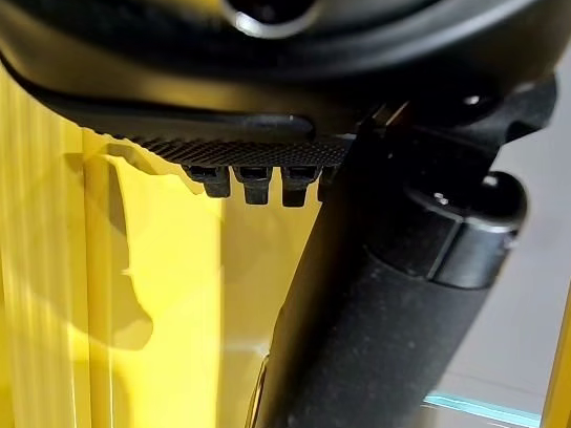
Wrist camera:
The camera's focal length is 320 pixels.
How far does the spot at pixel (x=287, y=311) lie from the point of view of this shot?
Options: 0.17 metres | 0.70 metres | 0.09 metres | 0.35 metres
0.09 metres

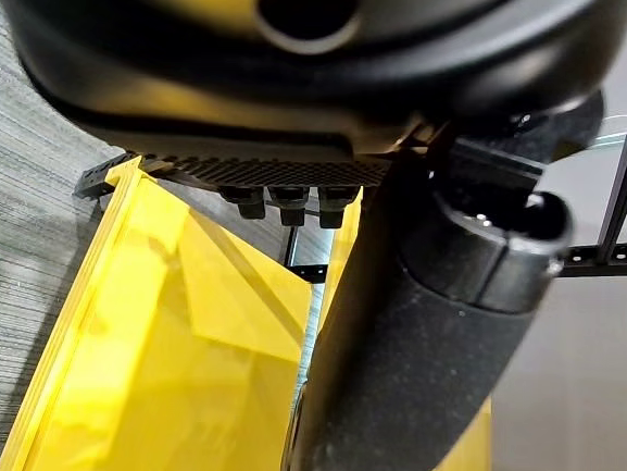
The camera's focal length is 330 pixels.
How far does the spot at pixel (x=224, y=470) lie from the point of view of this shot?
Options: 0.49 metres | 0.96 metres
0.49 metres

